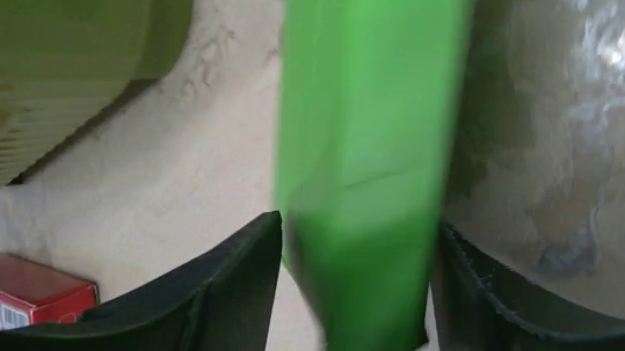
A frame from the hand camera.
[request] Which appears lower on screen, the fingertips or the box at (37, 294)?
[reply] the box at (37, 294)
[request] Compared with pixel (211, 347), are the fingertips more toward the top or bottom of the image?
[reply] top
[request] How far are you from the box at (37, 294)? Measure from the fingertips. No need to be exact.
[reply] 28 cm
